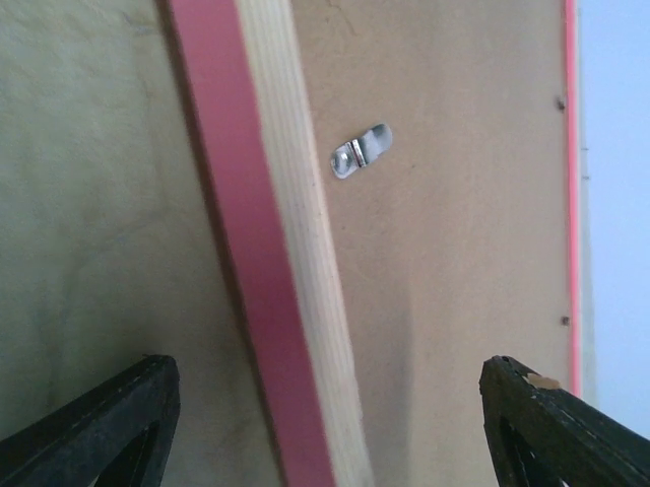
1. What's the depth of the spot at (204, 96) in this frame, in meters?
0.102m
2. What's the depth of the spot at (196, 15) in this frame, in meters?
0.097m
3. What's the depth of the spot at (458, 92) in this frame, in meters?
0.204m
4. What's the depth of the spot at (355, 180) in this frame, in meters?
0.146m
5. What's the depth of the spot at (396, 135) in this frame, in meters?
0.164m
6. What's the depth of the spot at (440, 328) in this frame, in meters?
0.193m
